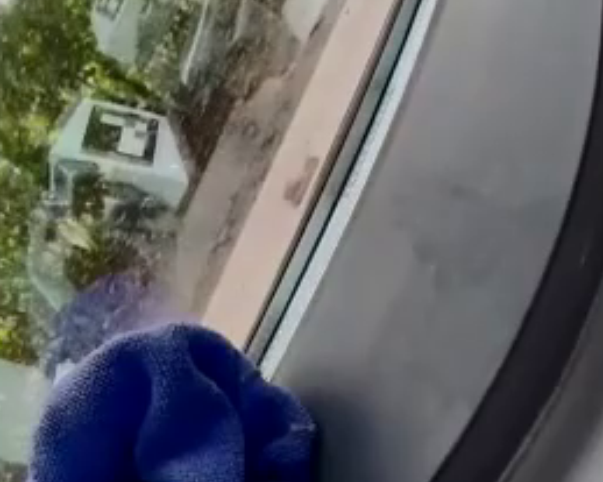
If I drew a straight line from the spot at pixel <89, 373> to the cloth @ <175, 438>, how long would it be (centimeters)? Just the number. 3.0
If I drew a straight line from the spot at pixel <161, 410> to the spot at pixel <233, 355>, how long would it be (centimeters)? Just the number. 3.0
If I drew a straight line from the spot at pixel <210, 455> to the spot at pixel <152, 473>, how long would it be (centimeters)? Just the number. 1.7
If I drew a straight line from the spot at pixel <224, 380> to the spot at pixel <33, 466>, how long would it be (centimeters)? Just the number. 6.1
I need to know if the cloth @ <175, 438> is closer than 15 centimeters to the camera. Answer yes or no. yes
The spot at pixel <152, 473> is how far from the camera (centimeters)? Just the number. 7.6
